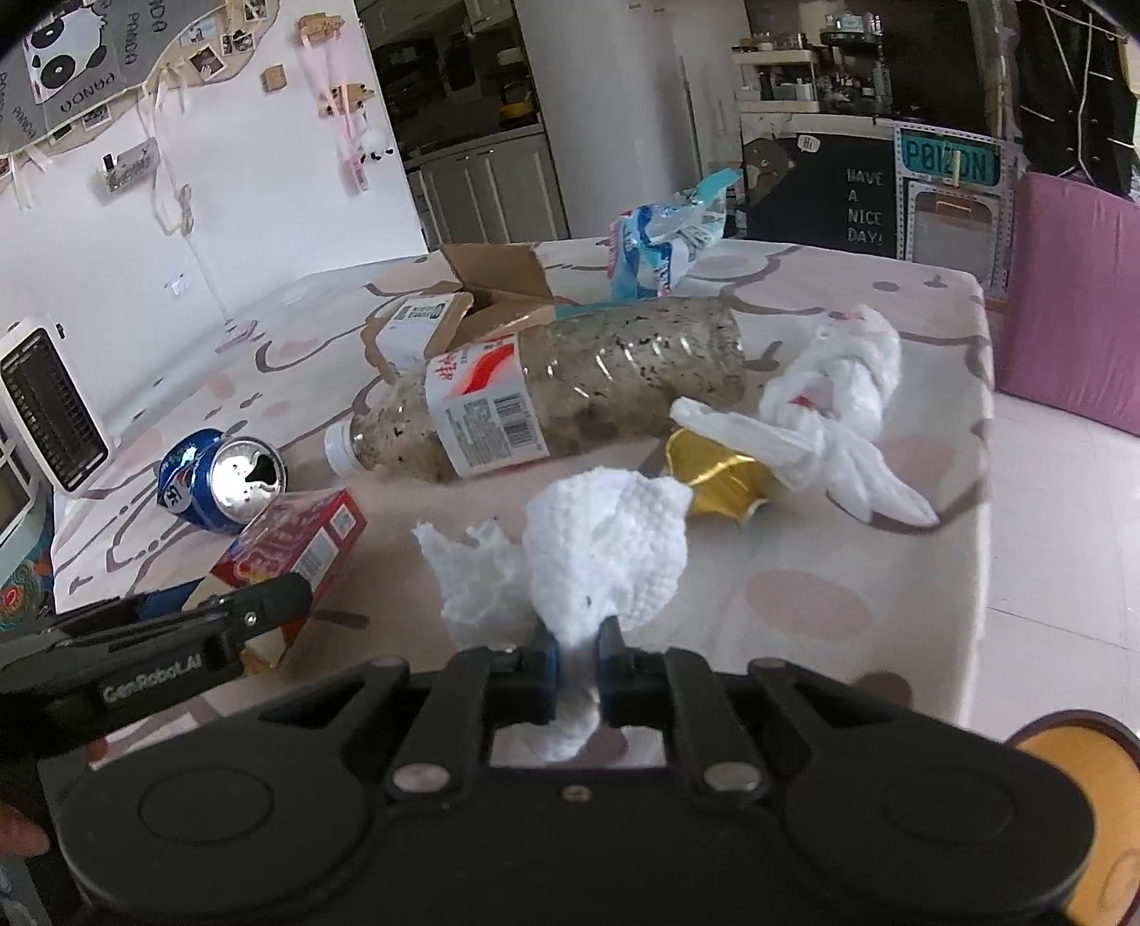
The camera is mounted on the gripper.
dist the bottle at [568, 387] to the can at [215, 480] (cm)? Reply in plain English.
~21.1cm

how wide the bottle at [568, 387] is (cm)? Reply in plain English.
roughly 6.3cm

I want to know how far the bottle at [568, 387] is from the camera. (Unit: cm) Reply in plain English.
24.1cm from the camera.

